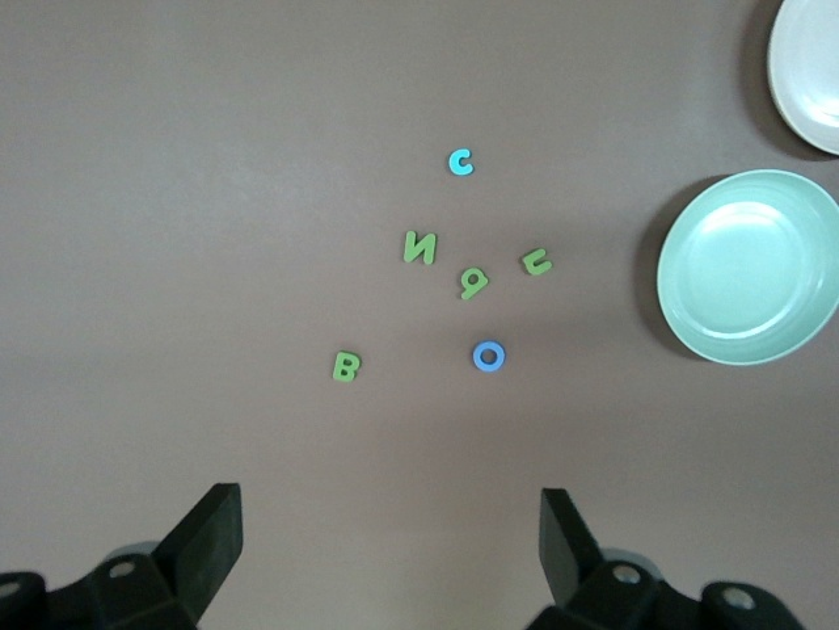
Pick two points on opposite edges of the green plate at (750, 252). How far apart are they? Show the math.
Actual size ≈ 19.7 cm
Edges: (748, 172), (748, 364)
Apparent size = 364 - 172 = 192 px
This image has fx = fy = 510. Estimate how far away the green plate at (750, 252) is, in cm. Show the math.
Distance = focal length * actual size / apparent size = 510 * 19.7 / 192 = 52.3 cm
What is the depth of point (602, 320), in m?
0.55
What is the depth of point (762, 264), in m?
0.53
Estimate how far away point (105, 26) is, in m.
0.48
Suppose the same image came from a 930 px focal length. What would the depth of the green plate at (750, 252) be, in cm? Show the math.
Distance = focal length * actual size / apparent size = 930 * 19.7 / 192 = 95.4 cm
